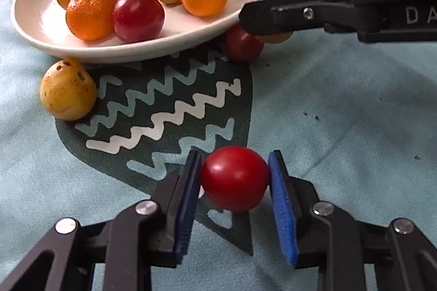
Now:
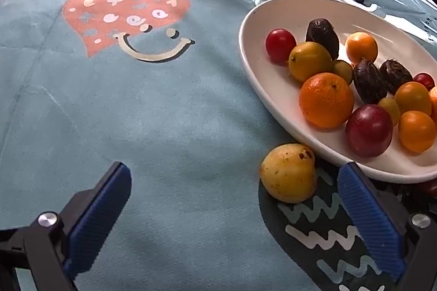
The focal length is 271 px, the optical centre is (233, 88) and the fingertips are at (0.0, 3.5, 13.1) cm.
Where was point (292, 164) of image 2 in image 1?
[53, 79]
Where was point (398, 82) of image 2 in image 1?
out of view
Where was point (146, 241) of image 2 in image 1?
out of view
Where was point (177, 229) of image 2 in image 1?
[2, 187]
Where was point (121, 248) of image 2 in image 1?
out of view
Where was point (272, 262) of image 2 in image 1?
[83, 182]
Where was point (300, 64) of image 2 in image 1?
out of view
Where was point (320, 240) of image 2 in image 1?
[123, 141]
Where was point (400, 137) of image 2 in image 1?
[187, 8]
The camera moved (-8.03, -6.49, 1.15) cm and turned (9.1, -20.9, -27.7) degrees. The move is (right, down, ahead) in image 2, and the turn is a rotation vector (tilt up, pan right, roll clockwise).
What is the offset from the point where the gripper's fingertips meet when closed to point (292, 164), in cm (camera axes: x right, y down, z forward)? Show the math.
Same point in image 1: (53, 79)
Lens distortion: too large to triangulate
Estimated depth ≈ 15.7 cm
Right of the camera ≈ 3.6 cm
Down from the camera ≈ 4.6 cm
From the fingertips = (right, down, depth) - fingertips = (3.6, 4.6, 15.7) - (0.0, 3.5, 13.1) = (3.6, 1.1, 2.6) cm
Would closing now pinch that exact spot? no
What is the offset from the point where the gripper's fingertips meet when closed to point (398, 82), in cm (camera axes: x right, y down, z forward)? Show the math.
Same point in image 1: out of view, so can't triangulate
Estimated depth ≈ 24.4 cm
Right of the camera ≈ 17.0 cm
Down from the camera ≈ -0.6 cm
From the fingertips = (right, down, depth) - fingertips = (17.0, -0.6, 24.4) - (0.0, 3.5, 13.1) = (17.0, -4.1, 11.3) cm
Would closing now pinch that exact spot? no
